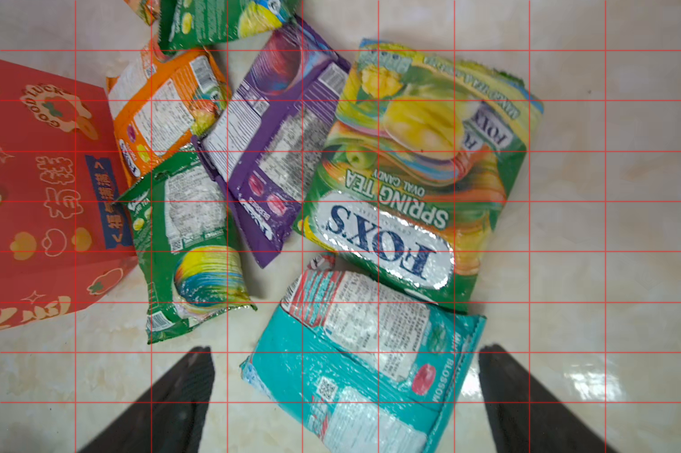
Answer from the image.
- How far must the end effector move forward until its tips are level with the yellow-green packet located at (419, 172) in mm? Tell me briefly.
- About 111 mm along the axis.
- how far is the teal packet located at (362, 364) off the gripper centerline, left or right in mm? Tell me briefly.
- Just about 14 mm to the right.
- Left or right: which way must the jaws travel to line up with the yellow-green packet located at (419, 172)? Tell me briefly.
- Right, that's it.
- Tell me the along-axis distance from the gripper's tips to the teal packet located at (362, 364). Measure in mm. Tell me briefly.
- Something like 62 mm.
